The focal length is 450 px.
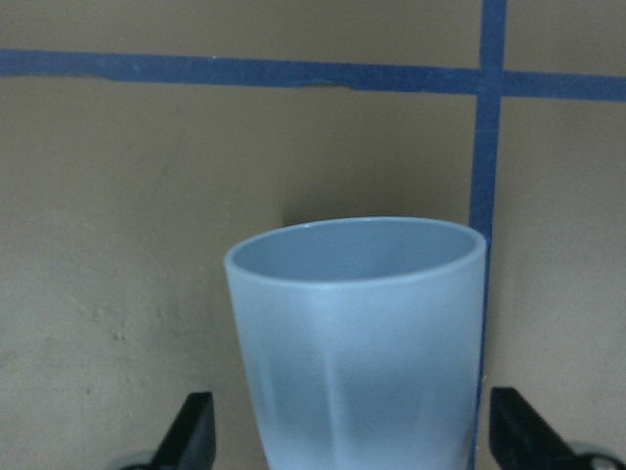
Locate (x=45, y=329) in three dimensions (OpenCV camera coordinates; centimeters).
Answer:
(-10.5, 3.6, 17.7)

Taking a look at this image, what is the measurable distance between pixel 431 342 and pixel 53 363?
14.8 centimetres

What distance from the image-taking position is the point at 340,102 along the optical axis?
0.577 feet

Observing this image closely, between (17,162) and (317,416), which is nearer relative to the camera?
(317,416)

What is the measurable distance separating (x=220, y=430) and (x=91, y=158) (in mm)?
120

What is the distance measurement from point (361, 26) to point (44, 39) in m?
0.117

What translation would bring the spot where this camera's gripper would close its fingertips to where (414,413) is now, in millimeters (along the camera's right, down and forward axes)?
(15, -10, -38)

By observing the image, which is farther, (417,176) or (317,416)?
(417,176)

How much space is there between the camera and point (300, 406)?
124 mm

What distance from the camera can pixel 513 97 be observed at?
18.1 cm

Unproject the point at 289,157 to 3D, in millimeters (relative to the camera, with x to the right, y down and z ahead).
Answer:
(-10, -31, 177)

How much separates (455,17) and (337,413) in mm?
151

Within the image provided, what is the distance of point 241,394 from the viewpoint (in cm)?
18.7

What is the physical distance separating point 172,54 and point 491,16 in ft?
0.406

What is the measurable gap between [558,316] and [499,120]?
0.087 m

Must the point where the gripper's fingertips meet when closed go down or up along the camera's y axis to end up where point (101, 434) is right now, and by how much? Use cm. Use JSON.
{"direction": "down", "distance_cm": 2.2}

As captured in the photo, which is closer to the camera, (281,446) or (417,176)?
(281,446)

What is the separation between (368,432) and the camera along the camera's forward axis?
121 mm

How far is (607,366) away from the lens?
19.8cm

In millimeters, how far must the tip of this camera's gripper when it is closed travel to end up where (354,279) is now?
45

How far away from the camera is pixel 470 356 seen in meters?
0.138

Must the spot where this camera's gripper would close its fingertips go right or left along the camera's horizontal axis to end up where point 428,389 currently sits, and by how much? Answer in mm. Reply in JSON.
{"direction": "right", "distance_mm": 19}

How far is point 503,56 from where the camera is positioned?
179mm

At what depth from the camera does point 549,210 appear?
0.616 feet

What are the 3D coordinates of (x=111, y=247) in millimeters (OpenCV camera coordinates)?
(-79, 4, 176)
